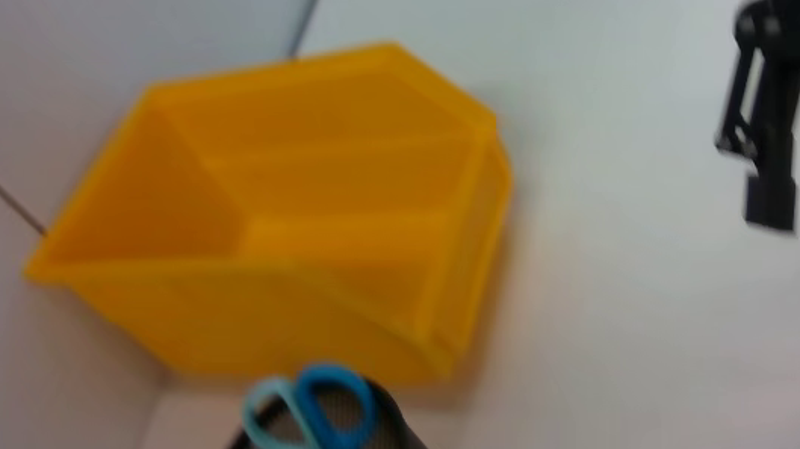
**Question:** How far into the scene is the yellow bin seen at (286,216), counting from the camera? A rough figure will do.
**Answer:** Roughly 61 centimeters.

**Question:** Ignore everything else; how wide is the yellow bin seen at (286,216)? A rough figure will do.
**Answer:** Approximately 17 centimeters.

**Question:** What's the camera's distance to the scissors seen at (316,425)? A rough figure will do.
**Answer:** It's about 34 centimeters away.

